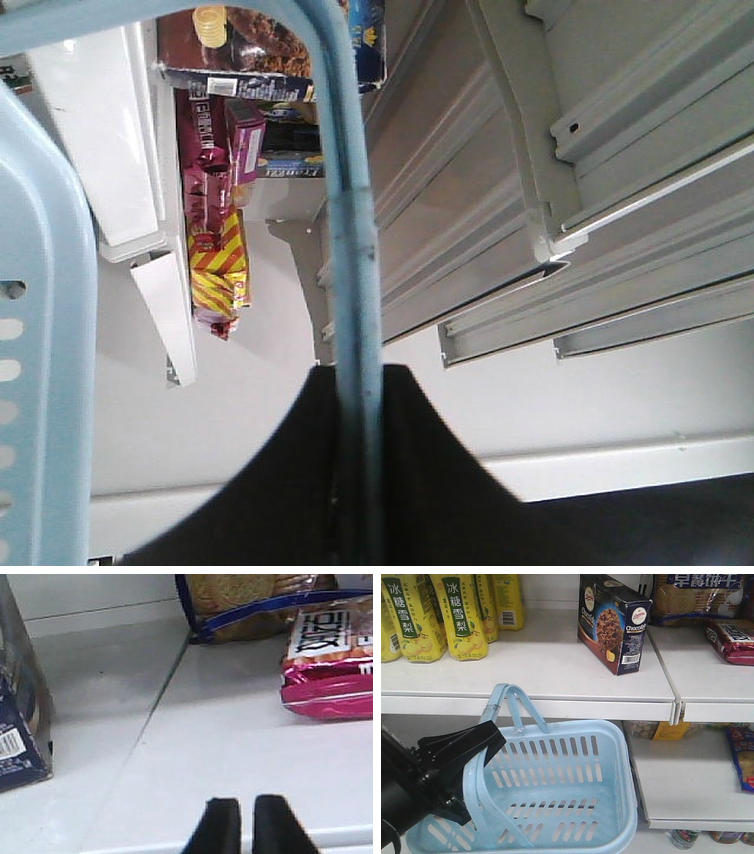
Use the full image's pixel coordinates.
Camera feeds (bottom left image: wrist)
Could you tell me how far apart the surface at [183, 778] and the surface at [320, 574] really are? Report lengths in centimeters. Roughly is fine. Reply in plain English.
Just about 21cm.

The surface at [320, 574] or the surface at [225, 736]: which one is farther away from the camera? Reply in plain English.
The surface at [320, 574] is deeper.

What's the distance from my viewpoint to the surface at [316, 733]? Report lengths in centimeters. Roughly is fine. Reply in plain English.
Close to 33cm.

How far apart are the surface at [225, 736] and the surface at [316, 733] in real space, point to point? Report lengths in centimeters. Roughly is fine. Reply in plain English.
Best guess: 5cm.

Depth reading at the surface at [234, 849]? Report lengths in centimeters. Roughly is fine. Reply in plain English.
Its depth is about 10cm.

